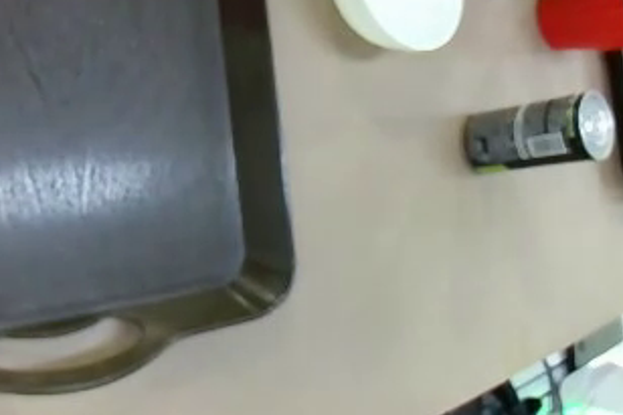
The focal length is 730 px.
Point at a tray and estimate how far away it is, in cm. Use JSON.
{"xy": [21, 134], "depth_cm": 36.8}
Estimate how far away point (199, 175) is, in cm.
43.4
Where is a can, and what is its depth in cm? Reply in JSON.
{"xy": [565, 128], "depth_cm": 48.8}
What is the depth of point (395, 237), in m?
0.528
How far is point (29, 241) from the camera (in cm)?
36.6
